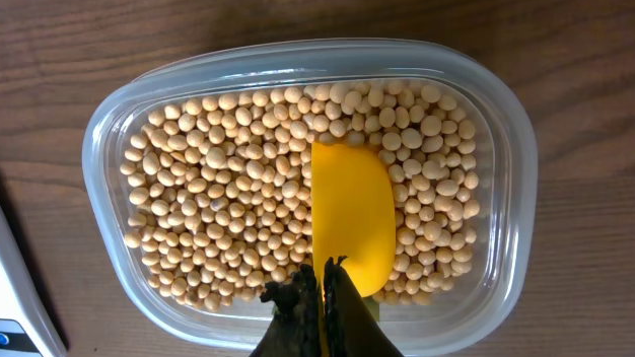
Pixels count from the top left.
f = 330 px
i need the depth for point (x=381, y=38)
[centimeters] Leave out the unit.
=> 16.1
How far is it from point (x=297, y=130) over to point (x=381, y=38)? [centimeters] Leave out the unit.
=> 7.3
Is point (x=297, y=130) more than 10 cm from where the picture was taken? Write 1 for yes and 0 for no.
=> 1
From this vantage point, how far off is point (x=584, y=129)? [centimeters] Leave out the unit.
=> 16.2
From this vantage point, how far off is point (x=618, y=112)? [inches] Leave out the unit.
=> 6.2
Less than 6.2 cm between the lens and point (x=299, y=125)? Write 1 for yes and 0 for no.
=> 0
